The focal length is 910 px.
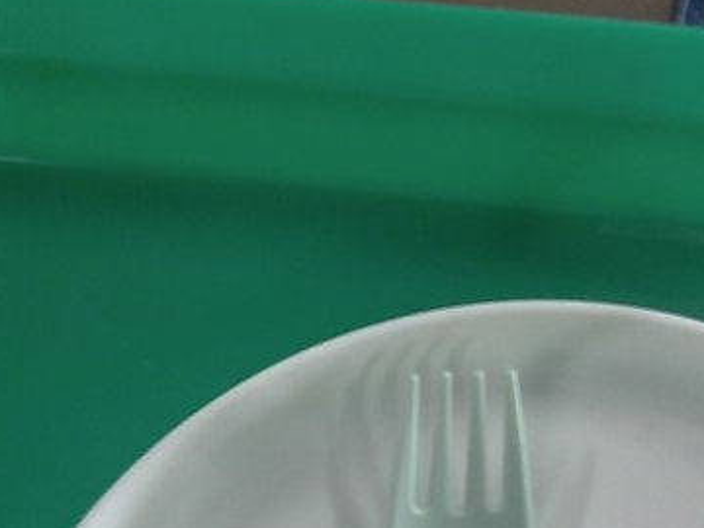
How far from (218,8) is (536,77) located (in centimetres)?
5.1

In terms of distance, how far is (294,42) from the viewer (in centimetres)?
14.5

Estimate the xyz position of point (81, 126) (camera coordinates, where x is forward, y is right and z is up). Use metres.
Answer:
(0.166, -0.048, 0.024)

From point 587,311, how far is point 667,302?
2.7 centimetres

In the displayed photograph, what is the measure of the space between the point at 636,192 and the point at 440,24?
0.162 feet

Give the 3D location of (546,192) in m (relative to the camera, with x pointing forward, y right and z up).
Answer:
(0.167, 0.036, 0.013)

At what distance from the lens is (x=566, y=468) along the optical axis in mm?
162

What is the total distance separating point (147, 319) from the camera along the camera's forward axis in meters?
0.176

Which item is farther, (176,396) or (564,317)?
(176,396)

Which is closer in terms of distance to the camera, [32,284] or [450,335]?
[450,335]

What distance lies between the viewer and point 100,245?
17.7 cm

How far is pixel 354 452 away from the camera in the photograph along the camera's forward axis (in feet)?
0.533

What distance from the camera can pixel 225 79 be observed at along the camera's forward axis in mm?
147

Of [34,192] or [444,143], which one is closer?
[444,143]

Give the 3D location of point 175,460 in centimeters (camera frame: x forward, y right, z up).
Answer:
(15.4, -3.0, -3.3)

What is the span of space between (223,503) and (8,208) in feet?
0.232

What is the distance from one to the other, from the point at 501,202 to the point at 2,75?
0.294 ft

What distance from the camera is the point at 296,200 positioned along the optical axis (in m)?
0.176

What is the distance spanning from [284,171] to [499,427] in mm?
62

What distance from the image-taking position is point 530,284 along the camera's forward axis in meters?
0.172

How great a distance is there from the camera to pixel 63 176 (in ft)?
0.586
